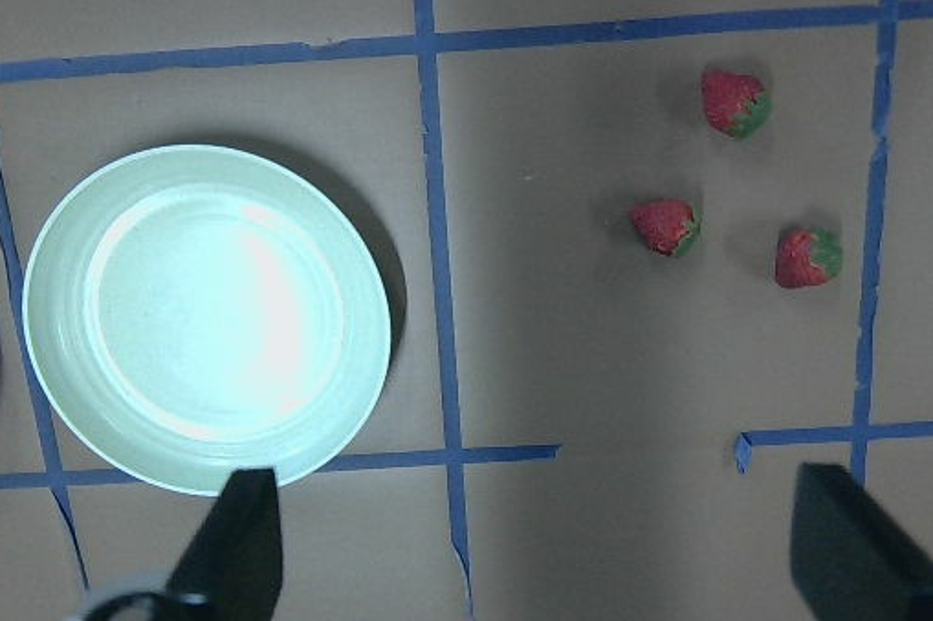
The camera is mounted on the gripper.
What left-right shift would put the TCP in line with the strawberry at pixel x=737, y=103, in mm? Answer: 113 millimetres right
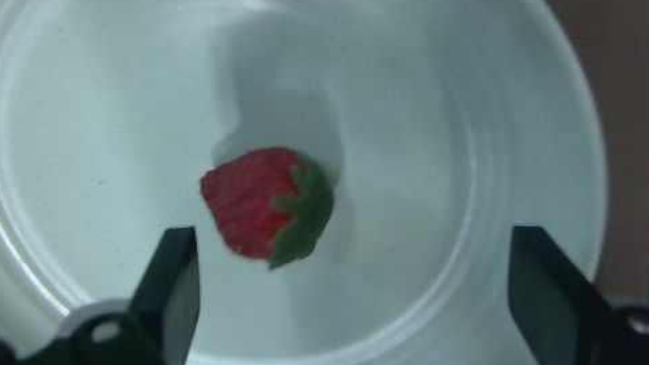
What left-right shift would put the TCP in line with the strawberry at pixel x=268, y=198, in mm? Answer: 23 millimetres left
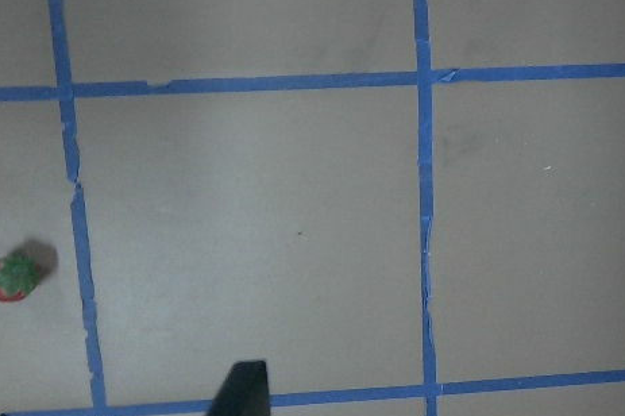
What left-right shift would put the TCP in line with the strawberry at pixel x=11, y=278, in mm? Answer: 275 millimetres left
